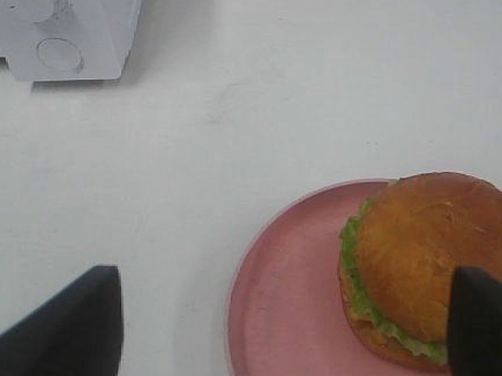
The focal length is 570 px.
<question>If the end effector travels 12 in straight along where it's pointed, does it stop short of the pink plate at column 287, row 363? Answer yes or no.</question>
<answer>No</answer>
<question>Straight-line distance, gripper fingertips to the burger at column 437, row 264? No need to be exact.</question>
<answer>Around 7 in</answer>
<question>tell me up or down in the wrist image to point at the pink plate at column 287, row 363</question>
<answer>Down</answer>
